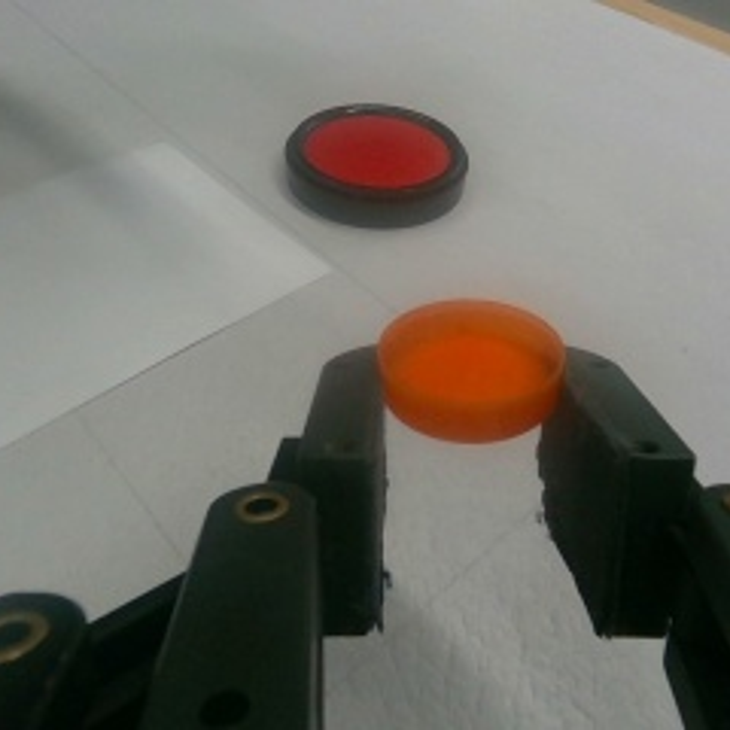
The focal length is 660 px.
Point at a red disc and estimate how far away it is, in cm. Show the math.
Location: (372, 150)
Edge pixels: (305, 150), (448, 150)
Span in pixels = 448 - 305 = 143 px
Actual span: about 5.4 cm
Depth = focal length * actual span / span in pixels = 660 * 5.4 / 143 = 24.9 cm
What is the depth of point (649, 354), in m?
0.204
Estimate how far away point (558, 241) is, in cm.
23.9
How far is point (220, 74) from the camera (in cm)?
30.8
